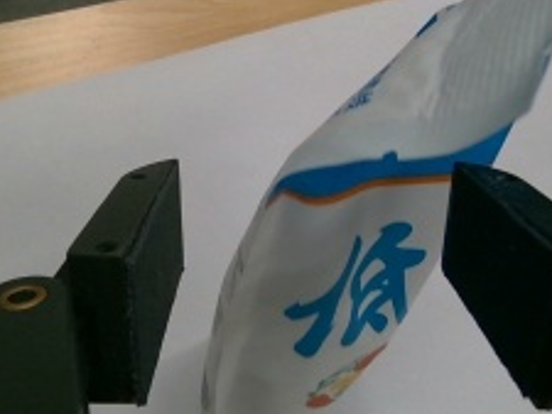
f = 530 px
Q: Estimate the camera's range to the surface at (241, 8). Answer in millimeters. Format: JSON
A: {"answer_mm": 386}
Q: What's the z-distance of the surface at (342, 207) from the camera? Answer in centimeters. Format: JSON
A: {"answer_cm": 10.6}
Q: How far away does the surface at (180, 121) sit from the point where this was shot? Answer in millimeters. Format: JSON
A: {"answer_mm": 287}
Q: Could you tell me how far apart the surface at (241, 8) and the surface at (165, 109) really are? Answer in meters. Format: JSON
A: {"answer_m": 0.138}
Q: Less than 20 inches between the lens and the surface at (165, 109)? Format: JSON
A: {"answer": true}
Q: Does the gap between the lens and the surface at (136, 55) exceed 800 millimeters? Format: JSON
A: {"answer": false}
